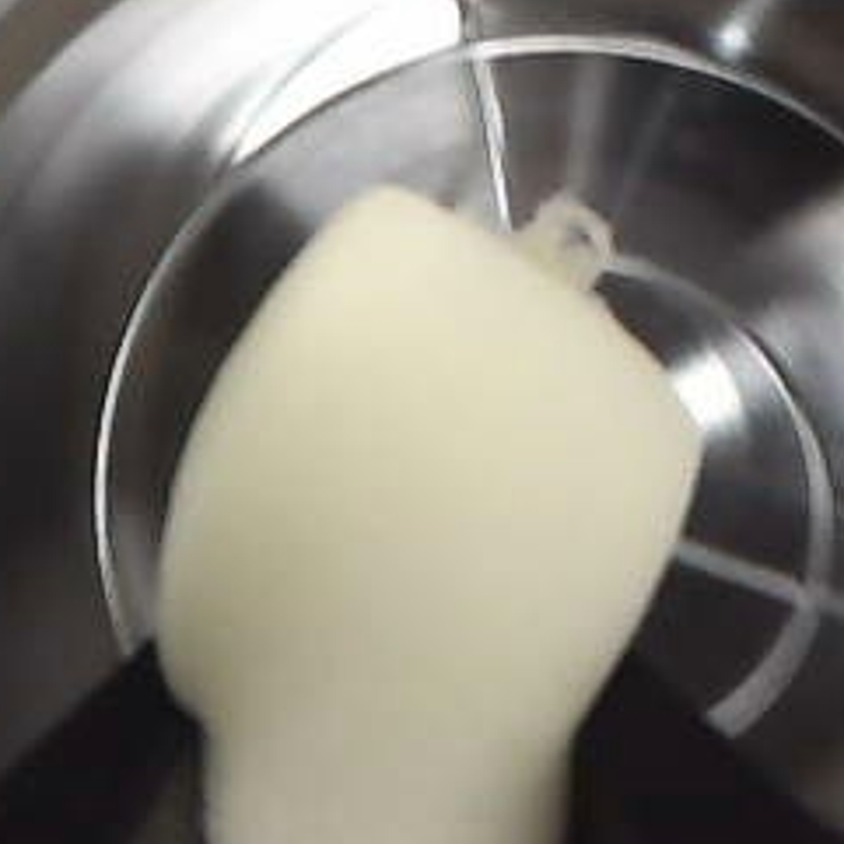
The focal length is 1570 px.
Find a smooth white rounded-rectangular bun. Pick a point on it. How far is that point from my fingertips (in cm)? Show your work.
Where the fingertips would meet: pixel (384, 637), depth ~ 12.3 cm
Smooth white rounded-rectangular bun: pixel (432, 488), depth ~ 9.5 cm
Forward = object depth - fingertip depth = 9.5 - 12.3 = -2.8 cm
Right of the fingertips ~ 0.3 cm
Down from the fingertips ~ -1.6 cm
Distance = sqrt(forward**2 + right**2 + down**2) = sqrt((-2.8)**2 + 0.3**2 + (-1.6)**2) = 3.2 cm
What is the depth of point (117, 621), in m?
0.176
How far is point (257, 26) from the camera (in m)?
0.158
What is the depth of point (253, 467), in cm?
9.7
